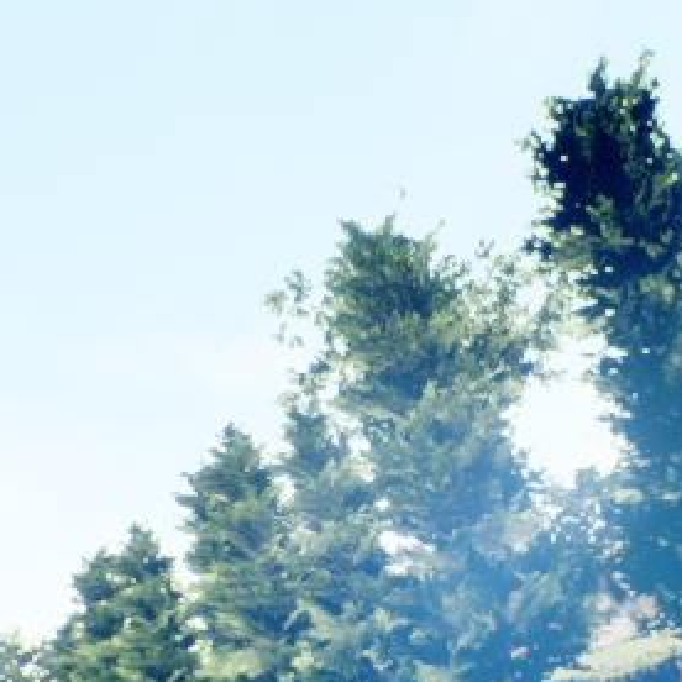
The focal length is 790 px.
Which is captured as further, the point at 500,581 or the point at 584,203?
the point at 500,581

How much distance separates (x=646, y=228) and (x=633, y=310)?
1.54 meters

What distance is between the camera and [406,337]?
791 inches

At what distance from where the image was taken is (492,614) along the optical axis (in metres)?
16.4

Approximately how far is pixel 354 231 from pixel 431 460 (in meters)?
6.50

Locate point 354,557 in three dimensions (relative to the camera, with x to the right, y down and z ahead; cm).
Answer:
(39, 630, 2218)

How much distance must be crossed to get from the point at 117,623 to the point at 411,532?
3066 centimetres

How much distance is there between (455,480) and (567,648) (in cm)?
484

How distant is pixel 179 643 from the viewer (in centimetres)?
3508

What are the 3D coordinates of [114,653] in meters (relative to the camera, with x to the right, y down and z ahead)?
(-12.35, 17.16, 42.00)

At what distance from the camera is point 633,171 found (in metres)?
15.5

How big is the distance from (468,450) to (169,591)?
77.5 ft

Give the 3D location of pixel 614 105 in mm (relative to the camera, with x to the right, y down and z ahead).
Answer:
(5273, -4371, 15837)

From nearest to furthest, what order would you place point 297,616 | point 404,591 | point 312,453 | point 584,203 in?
point 584,203 < point 404,591 < point 312,453 < point 297,616

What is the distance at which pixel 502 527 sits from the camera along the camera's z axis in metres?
17.5

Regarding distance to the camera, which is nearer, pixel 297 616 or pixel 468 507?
pixel 468 507

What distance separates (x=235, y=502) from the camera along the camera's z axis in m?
27.0

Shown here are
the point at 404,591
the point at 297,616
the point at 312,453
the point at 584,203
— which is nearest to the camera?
the point at 584,203

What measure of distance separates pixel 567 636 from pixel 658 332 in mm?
7379

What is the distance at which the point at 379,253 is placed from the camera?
2034 cm

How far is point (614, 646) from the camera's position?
40.6 metres

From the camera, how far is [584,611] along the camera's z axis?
1699 cm

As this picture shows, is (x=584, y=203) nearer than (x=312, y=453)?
Yes
